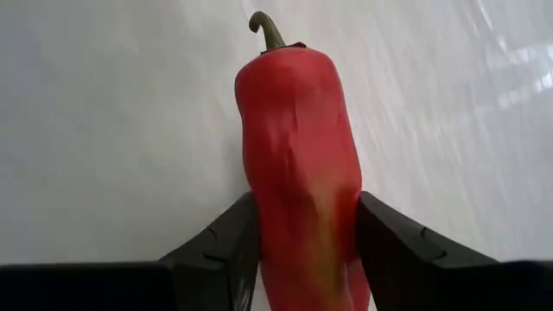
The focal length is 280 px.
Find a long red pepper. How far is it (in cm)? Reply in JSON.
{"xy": [294, 139], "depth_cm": 8.8}
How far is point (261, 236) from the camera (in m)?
0.093
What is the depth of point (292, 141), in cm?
8.8
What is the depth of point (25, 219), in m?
0.136
